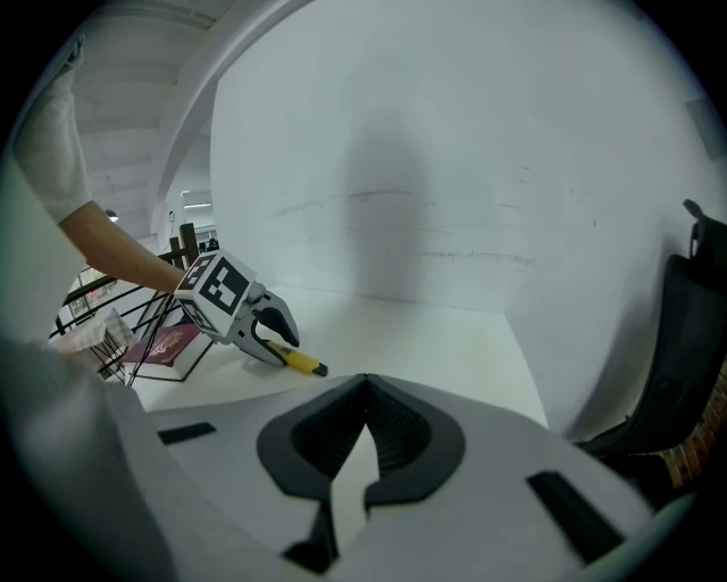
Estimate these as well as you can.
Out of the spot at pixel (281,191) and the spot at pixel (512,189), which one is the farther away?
Farther: the spot at pixel (281,191)
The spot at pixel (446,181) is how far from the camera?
Roughly 0.326m.
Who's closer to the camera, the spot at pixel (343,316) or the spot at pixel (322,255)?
The spot at pixel (343,316) is nearer the lens.
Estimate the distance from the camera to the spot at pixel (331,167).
0.423m.
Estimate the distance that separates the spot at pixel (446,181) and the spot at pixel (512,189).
About 0.148m apart.
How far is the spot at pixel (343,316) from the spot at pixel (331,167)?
Close to 0.418m.
